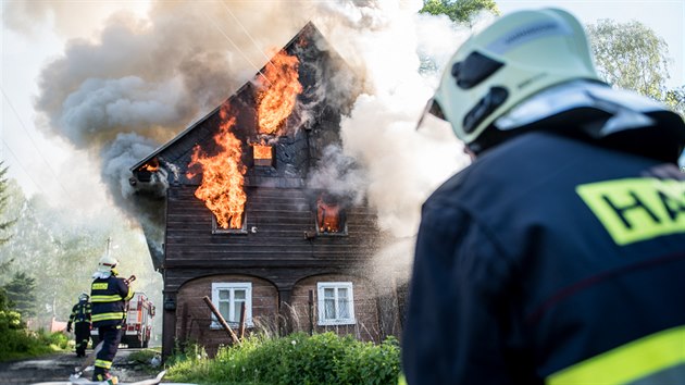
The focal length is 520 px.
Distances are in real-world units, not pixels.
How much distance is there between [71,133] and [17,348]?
24.7 feet

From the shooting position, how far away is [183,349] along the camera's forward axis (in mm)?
14227

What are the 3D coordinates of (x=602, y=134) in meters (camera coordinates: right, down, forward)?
(0.53, -0.12, 1.05)

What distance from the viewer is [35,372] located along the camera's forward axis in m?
11.3

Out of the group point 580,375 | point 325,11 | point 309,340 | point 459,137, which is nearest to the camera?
point 580,375

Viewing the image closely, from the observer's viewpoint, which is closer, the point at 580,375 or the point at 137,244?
the point at 580,375

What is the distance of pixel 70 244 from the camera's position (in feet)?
199

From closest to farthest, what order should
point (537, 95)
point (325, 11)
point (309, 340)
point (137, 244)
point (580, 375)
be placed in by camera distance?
point (580, 375), point (537, 95), point (309, 340), point (325, 11), point (137, 244)

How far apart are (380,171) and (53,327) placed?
1735 inches

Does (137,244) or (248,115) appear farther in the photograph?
(137,244)

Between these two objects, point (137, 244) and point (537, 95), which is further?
point (137, 244)

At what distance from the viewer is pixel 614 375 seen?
2.84 feet

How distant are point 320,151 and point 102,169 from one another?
24.2 feet

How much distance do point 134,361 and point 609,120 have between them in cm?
1628

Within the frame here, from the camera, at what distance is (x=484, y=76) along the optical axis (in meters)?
1.25

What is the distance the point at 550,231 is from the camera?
3.07ft

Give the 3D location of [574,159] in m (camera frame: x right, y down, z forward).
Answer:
(0.46, -0.07, 1.03)

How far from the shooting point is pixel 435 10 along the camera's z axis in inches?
1051

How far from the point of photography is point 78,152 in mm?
19203

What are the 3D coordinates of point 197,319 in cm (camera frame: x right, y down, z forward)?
(-412, 360, 1469)

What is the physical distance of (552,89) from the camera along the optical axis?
116 centimetres

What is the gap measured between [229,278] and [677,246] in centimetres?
1518

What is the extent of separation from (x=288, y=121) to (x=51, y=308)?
63.4 meters
